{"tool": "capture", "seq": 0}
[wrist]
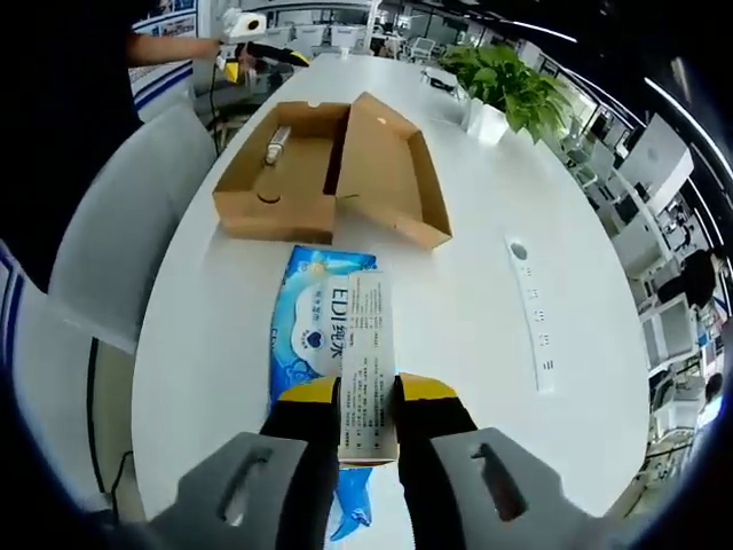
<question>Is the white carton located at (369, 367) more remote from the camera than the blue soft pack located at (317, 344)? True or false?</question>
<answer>False.</answer>
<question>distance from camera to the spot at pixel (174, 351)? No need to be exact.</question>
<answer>22 cm.</answer>
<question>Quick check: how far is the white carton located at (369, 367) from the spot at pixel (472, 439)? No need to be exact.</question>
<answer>7 cm.</answer>
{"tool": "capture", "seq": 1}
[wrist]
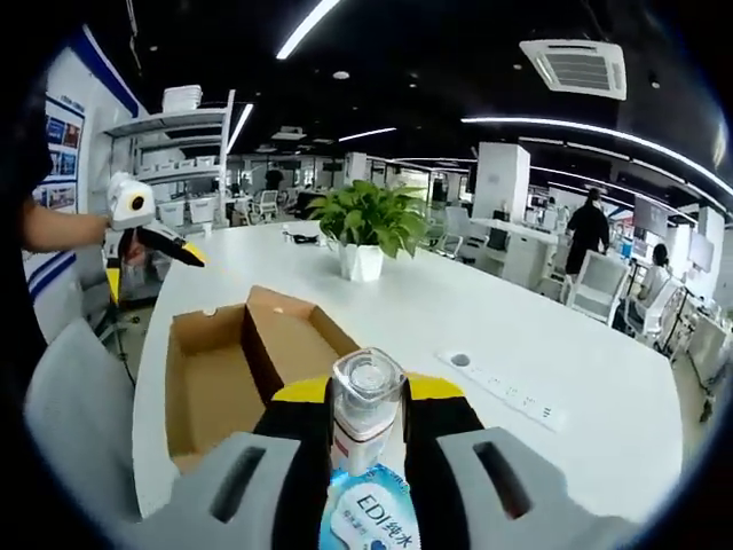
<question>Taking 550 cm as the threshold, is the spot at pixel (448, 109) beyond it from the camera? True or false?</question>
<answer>False.</answer>
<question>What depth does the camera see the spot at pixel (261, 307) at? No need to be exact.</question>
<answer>43 cm.</answer>
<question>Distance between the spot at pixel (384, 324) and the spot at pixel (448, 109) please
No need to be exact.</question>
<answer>438 cm.</answer>
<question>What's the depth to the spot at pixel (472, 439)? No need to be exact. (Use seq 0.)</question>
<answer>6 cm.</answer>
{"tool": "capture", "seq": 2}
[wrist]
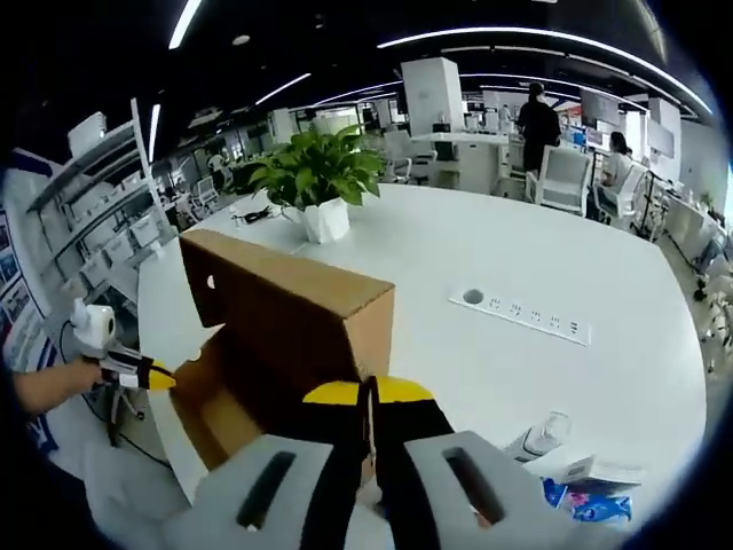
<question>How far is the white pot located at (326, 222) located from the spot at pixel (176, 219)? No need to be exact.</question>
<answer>556 cm.</answer>
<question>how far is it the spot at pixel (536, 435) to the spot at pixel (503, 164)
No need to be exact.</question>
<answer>335 cm.</answer>
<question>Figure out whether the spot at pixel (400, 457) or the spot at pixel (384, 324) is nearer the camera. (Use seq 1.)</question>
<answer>The spot at pixel (400, 457).</answer>
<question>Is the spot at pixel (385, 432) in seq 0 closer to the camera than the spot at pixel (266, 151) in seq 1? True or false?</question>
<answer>True.</answer>
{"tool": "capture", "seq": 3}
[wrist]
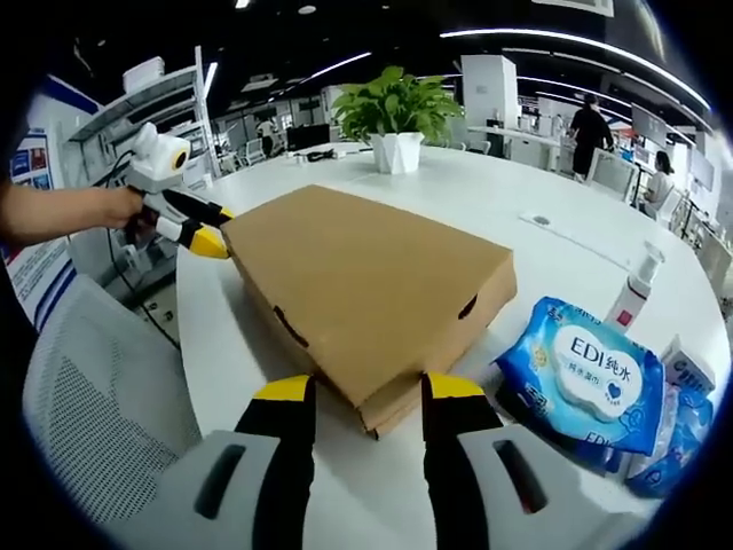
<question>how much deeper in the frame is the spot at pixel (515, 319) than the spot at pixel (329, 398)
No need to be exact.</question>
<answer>4 cm.</answer>
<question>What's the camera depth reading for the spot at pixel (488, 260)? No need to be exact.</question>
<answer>15 cm.</answer>
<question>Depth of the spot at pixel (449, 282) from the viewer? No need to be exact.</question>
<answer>14 cm.</answer>
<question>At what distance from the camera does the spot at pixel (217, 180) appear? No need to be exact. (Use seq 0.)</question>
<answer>37 cm.</answer>
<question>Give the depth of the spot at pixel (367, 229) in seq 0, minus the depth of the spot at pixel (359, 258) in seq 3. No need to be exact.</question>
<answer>18 cm.</answer>
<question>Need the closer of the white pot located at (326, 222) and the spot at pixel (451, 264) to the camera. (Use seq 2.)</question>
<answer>The spot at pixel (451, 264).</answer>
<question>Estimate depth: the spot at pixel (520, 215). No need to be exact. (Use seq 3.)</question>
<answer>40 cm.</answer>
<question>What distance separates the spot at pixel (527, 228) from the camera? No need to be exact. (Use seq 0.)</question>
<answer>42 cm.</answer>
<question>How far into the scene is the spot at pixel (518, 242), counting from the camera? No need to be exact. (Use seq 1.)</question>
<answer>257 cm.</answer>
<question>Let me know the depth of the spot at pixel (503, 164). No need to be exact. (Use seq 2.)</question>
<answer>261 cm.</answer>
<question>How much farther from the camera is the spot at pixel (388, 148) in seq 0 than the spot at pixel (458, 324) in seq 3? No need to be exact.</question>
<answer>28 cm.</answer>
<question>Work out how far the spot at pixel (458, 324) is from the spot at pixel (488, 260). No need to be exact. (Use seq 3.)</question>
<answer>5 cm.</answer>
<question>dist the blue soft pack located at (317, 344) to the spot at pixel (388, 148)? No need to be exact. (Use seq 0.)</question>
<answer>35 cm.</answer>
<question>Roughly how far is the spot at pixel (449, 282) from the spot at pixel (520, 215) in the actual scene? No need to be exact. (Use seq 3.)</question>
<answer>39 cm.</answer>
